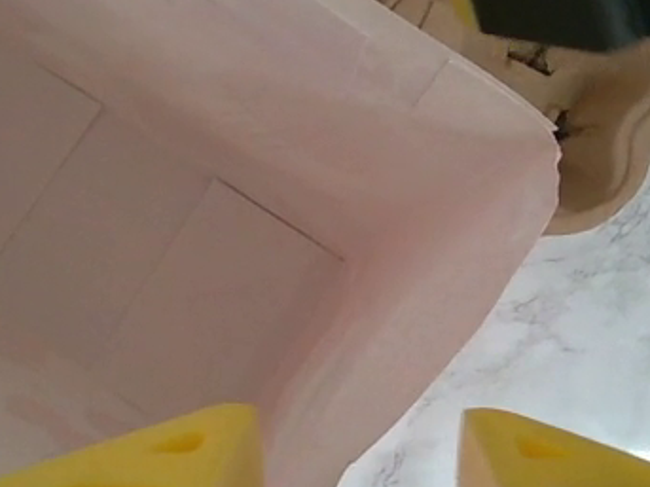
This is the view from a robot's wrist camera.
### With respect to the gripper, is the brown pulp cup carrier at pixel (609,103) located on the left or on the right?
right

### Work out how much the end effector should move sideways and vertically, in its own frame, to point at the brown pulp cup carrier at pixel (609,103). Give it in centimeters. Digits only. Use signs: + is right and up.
(10.4, -4.3)

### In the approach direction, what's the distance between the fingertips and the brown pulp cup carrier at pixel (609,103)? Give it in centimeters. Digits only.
23.4

